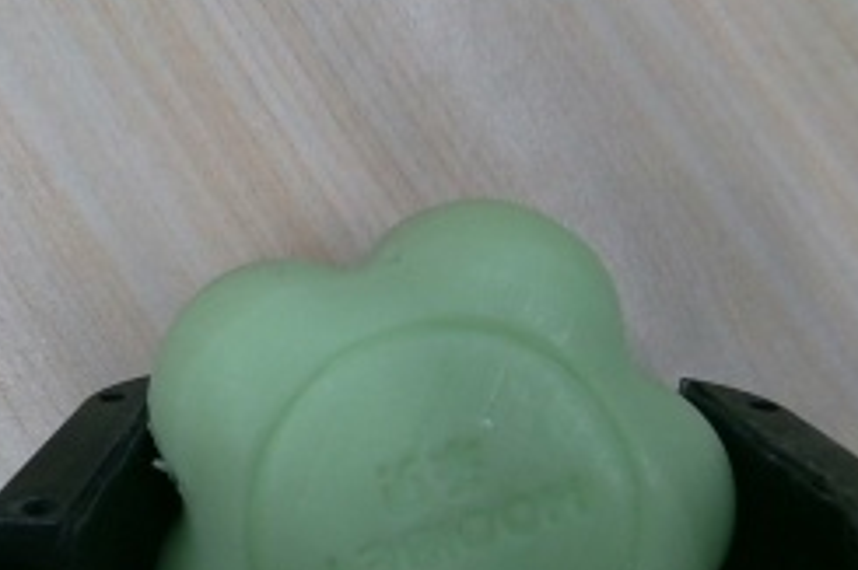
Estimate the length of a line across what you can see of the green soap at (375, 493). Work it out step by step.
Actual size: about 5.5 cm
Endpoints: (183, 493), (730, 493)
Size in the image = 730 - 183 = 547 px
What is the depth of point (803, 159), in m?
0.12
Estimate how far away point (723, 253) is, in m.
0.12
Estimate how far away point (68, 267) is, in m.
0.11
